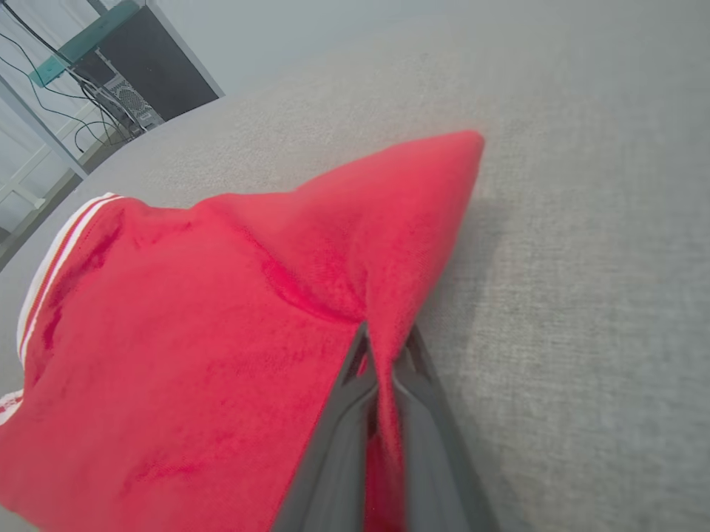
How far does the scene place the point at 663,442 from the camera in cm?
7.0

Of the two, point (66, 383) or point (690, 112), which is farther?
point (66, 383)

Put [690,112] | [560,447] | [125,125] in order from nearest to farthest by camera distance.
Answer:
1. [560,447]
2. [690,112]
3. [125,125]

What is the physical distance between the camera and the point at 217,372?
0.445ft

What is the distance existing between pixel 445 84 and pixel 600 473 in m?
0.20

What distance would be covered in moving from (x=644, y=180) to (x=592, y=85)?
0.06 m

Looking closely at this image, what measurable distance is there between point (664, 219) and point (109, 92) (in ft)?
4.41

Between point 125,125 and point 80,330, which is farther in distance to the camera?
point 125,125

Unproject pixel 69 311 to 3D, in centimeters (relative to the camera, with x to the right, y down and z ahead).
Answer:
(-15.6, 2.5, 20.6)

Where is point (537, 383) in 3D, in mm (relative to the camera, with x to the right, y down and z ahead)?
(48, 31, 90)

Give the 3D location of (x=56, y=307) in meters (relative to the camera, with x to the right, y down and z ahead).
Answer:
(-0.169, 0.024, 0.213)

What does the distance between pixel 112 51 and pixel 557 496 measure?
4.497ft

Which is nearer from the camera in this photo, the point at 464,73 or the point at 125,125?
the point at 464,73

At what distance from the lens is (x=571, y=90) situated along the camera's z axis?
154 millimetres

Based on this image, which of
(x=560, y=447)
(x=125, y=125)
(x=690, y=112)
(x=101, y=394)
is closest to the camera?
(x=560, y=447)

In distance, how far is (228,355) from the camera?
0.14 metres

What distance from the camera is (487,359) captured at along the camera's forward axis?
101 mm

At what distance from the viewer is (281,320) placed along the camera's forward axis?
0.14 meters

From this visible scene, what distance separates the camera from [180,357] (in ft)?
0.49

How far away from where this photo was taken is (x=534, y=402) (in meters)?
0.09

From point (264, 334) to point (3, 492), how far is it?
14.2 cm

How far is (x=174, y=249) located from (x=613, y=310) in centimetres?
19.1

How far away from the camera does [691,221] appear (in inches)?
3.63
